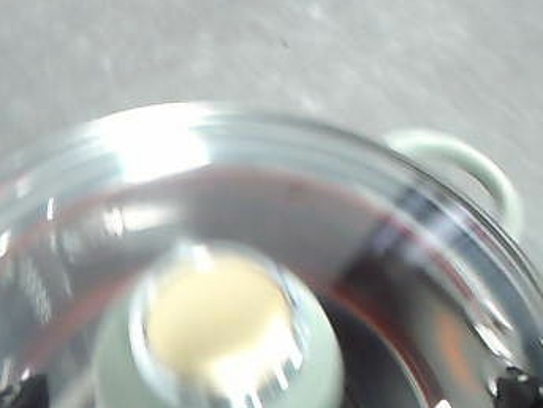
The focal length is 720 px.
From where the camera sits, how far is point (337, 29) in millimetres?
532

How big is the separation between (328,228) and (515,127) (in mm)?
238

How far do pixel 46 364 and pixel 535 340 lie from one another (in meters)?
0.190

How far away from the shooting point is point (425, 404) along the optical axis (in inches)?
12.43

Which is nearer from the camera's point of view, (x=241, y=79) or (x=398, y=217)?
(x=398, y=217)

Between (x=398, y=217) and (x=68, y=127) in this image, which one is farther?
(x=68, y=127)

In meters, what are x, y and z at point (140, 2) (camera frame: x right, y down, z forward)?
(-0.096, -0.147, 0.539)

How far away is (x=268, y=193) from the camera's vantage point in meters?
0.301

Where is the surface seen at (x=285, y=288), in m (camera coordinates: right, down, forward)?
(0.004, 0.024, 0.198)

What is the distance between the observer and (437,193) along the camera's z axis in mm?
285

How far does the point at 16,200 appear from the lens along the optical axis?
0.273 meters

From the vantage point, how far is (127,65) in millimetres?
502

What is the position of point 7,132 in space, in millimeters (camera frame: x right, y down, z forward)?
(-168, -45, 463)

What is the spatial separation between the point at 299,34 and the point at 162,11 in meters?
0.102

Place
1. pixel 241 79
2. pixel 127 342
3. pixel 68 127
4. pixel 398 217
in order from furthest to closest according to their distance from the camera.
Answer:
pixel 241 79 > pixel 68 127 > pixel 398 217 > pixel 127 342

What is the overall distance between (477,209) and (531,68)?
0.279 m

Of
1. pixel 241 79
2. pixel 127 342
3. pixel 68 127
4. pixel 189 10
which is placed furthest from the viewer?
pixel 189 10

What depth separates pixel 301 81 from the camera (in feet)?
1.644

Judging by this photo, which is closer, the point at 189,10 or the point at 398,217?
the point at 398,217

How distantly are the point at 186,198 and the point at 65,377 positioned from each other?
0.092m

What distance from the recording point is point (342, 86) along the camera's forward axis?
0.500m

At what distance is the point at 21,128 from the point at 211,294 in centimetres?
31.6

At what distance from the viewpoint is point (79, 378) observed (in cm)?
30.6
